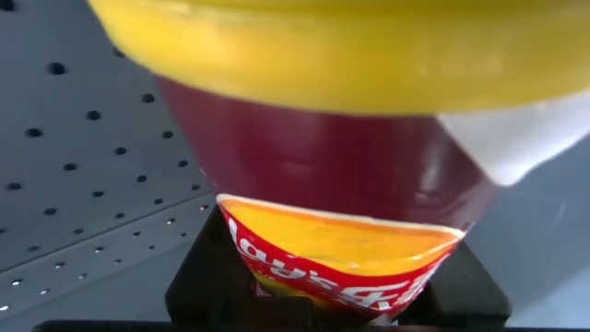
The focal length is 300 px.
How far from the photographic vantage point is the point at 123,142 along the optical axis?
0.494ft

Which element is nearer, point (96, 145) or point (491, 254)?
point (96, 145)

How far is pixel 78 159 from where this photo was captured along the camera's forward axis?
0.147 metres

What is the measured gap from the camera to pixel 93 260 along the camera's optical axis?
206 millimetres

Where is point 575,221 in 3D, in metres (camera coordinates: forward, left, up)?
(0.255, -0.240, -0.046)

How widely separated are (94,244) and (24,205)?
0.054 meters

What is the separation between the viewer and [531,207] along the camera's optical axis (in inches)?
10.30

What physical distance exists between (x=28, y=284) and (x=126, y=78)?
0.167 meters

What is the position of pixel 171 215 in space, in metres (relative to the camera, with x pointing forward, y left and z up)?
(0.208, 0.085, -0.033)

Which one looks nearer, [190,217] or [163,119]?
[163,119]

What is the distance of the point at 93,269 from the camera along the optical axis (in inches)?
8.41

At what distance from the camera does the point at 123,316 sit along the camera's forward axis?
0.704 ft

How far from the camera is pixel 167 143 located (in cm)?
16.3

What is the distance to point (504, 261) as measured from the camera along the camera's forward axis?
0.766 feet

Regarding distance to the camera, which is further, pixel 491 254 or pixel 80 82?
pixel 491 254

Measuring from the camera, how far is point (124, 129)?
146mm

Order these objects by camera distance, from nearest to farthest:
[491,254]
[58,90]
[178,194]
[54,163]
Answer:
[58,90], [54,163], [178,194], [491,254]

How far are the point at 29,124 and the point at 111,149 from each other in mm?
33

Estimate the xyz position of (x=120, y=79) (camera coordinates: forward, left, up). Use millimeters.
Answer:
(128, 74, 38)

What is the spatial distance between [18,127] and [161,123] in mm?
55

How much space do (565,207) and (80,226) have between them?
0.376 m

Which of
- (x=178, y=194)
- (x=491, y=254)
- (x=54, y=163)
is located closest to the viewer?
(x=54, y=163)

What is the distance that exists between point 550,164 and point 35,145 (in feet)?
1.303
